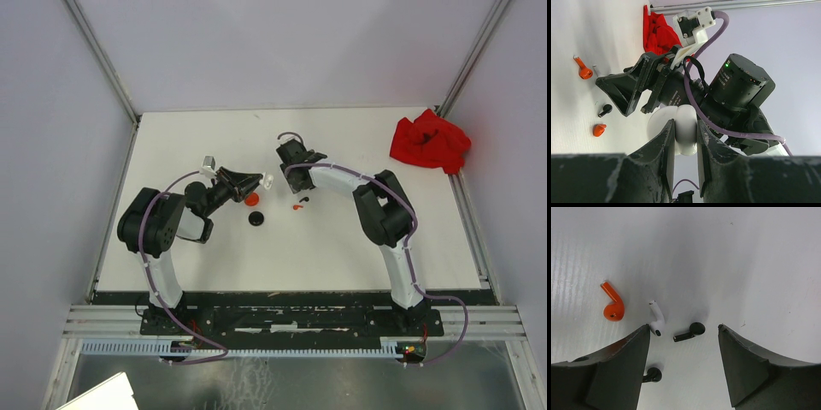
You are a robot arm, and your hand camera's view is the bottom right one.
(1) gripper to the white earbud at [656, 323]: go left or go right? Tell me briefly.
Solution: Pretty sure it's left.
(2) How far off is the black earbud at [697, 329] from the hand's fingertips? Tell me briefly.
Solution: Distance is 0.7 inches.
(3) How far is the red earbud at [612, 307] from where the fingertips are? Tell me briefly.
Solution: The gap is 2.4 inches.
